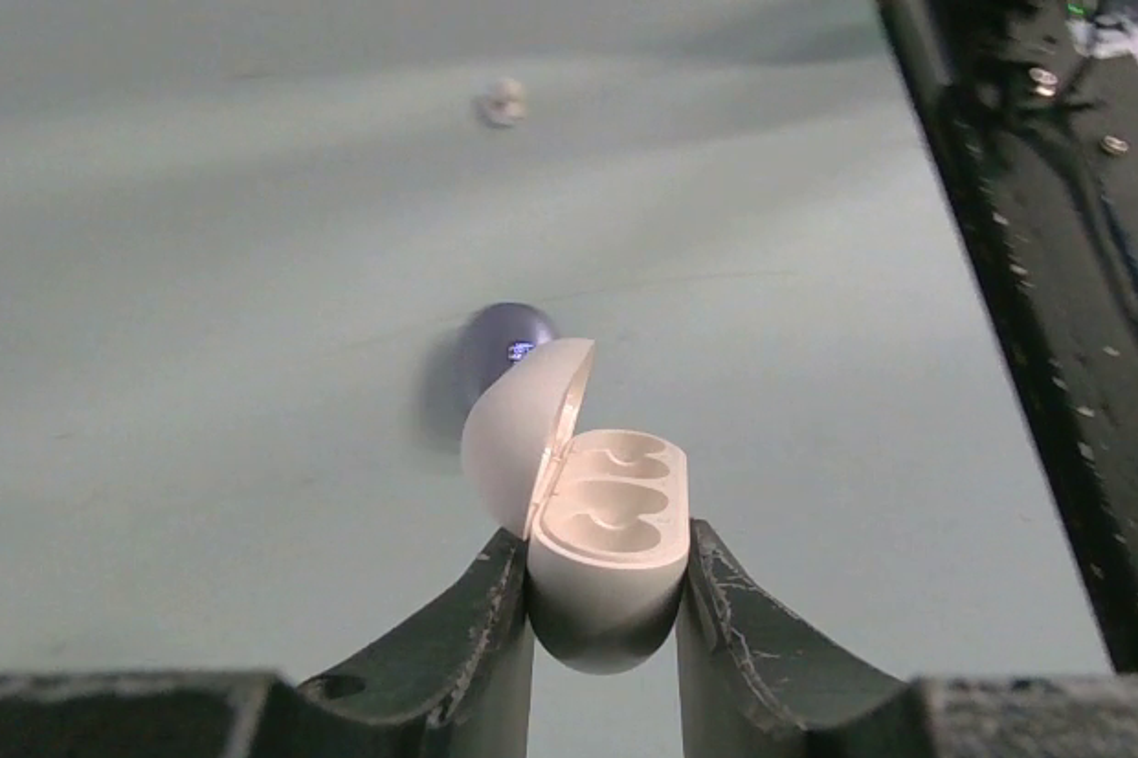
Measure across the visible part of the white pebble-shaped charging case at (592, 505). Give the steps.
Real size ~ 5.2 cm
Edges: (527, 357), (656, 649)
Size in pixels = sqrt((656 - 527)**2 + (649 - 357)**2) = 319 px
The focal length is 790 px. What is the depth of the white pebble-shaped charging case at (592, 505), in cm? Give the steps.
Distance from the camera = focal length * real size / size in pixels = 790 * 5.2 / 319 = 12.9 cm
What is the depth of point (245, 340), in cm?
40.3
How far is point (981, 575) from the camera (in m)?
0.35
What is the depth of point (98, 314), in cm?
41.0
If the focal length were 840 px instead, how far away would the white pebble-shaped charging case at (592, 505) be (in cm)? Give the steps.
Distance from the camera = focal length * real size / size in pixels = 840 * 5.2 / 319 = 13.7 cm
